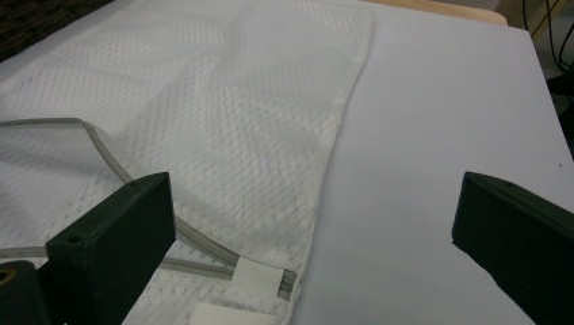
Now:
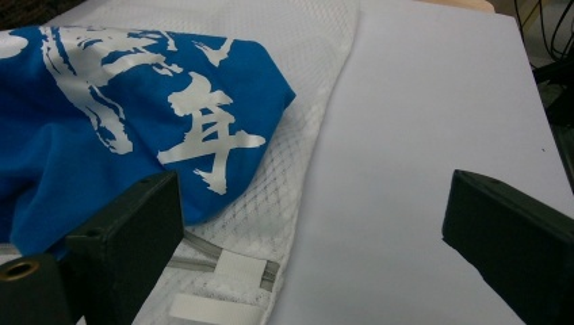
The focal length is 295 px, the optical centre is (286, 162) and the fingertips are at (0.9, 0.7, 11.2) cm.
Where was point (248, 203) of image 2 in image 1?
[266, 212]
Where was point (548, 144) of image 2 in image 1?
[565, 159]
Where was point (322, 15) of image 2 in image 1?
[337, 25]
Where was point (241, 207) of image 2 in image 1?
[259, 216]
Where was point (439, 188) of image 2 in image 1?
[452, 197]
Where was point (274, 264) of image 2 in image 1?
[291, 273]
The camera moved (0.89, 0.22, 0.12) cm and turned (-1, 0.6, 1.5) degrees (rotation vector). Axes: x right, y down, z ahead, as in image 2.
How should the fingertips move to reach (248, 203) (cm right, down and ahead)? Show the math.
In image 1: (266, 212)
Lens distortion: small
With the camera's turn undone = (266, 212) rotated by (1, -0.6, -1.5) degrees = (264, 207)
Disparity in x = 264 - 248 = 16 px
Pixels from centre = 264 - 286 = -22 px
Depth = (focal length * move right - pixels from centre * move ahead) / disparity = (295 * 0.89 - (-22) * 0.12) / 16 = (262.55 - (-2.64)) / 16 = 265.19 / 16 = 16.6 cm
Right of the camera = (x - centre x) * depth / focal length = (248 - 286) * 16.6 / 295 = -2.1 cm
Down from the camera = (y - centre y) * depth / focal length = (203 - 162) * 16.6 / 295 = 2.3 cm
From the fingertips = (right, down, depth) - fingertips = (-2.1, 2.3, 16.6) - (0.9, 0.7, 11.2) = (-3.0, 1.6, 5.4) cm
Between the fingers? no
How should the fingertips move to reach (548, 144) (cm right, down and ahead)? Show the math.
In image 1: (565, 159)
Lens distortion: small
With the camera's turn undone = (565, 159) rotated by (1, -0.6, -1.5) degrees = (559, 147)
Disparity in x = 559 - 548 = 11 px
Pixels from centre = 559 - 286 = 273 px
Depth = (focal length * move right - pixels from centre * move ahead) / disparity = (295 * 0.89 - 273 * 0.12) / 11 = (262.55 - 32.76) / 11 = 229.79 / 11 = 20.9 cm
Right of the camera ≈ 18.8 cm
Down from the camera ≈ -1.3 cm
From the fingertips = (right, down, depth) - fingertips = (18.8, -1.3, 20.9) - (0.9, 0.7, 11.2) = (17.9, -2.0, 9.7) cm
Between the fingers? no
